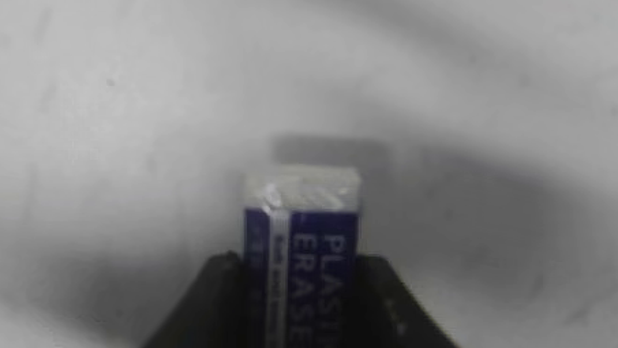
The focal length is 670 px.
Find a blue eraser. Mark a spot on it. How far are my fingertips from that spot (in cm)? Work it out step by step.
Where the fingertips would meet: pixel (296, 324), depth: about 12.0 cm
Blue eraser: pixel (300, 206), depth: about 10.8 cm
Forward = object depth - fingertip depth = 10.8 - 12.0 = -1.2 cm
Right of the fingertips: about 0.0 cm
Down from the fingertips: about -2.2 cm
Straight-line distance = sqrt(forward^2 + right^2 + down^2) = sqrt((-1.2)^2 + 0.0^2 + (-2.2)^2) = 2.5 cm
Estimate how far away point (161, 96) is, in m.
0.14
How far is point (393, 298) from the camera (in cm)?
10.0
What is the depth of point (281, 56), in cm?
13.4
